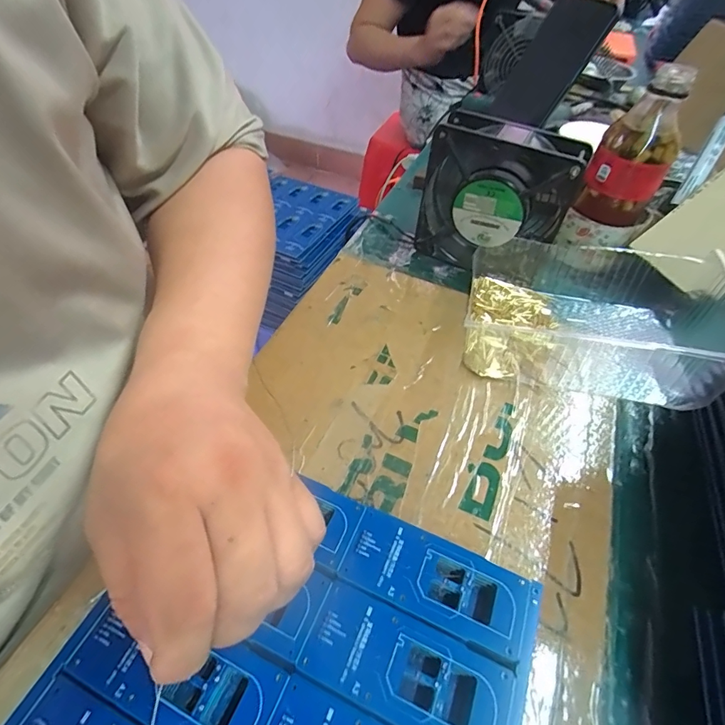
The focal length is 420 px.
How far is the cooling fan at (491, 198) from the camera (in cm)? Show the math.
Endpoints: (429, 146), (580, 187)
Physical size ≈ 13.8 cm
Apparent size = √((580 − 429)² + (187 − 146)²) = 156 px
Depth = focal length × physical size ÷ apparent size = 420 × 13.8 ÷ 156 = 37.2 cm
